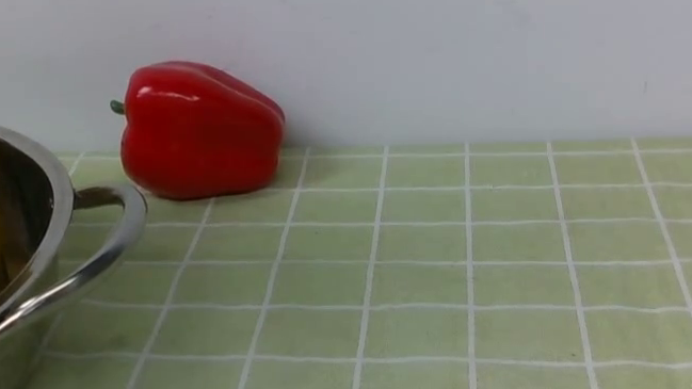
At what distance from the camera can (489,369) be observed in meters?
0.390

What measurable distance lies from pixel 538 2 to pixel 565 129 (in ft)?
0.256

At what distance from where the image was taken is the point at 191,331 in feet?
1.417

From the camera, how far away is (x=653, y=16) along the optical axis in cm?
52.9

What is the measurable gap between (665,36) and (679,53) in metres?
0.013

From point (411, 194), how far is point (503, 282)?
0.102 m

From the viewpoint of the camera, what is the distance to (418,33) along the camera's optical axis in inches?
21.44

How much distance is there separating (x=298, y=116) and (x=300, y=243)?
0.364ft

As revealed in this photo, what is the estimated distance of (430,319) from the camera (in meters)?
0.425

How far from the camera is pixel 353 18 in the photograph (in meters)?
0.543

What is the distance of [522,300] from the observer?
0.431 metres

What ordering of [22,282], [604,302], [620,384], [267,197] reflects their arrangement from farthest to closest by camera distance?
[267,197] > [604,302] > [620,384] > [22,282]

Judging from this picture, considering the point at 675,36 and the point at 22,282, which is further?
the point at 675,36

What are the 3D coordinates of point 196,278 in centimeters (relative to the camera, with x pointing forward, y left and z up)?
(47.2, 7.3, -4.1)

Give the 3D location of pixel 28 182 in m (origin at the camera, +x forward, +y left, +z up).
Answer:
(0.408, 0.134, 0.005)

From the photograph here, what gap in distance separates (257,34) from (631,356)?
278 millimetres

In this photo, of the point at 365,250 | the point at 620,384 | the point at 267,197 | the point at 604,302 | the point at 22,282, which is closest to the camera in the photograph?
the point at 22,282

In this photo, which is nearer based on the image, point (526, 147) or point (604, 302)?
point (604, 302)

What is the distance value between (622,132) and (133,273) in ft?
0.941

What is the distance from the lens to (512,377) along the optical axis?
38.3 cm

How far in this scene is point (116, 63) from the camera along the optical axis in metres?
0.571

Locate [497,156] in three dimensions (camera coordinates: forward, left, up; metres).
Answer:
(0.561, -0.086, 0.022)

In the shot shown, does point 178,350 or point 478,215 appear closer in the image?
point 178,350
